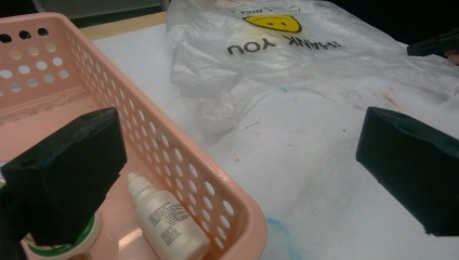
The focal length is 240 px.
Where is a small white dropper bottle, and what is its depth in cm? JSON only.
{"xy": [165, 220], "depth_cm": 15.3}
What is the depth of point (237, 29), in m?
0.40
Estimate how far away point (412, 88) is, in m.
0.35
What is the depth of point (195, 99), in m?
0.28
